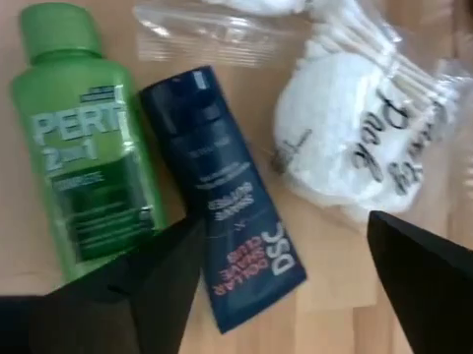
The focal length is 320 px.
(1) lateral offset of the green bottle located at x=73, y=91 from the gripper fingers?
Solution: 0.069 meters to the left to line up with the green bottle located at x=73, y=91.
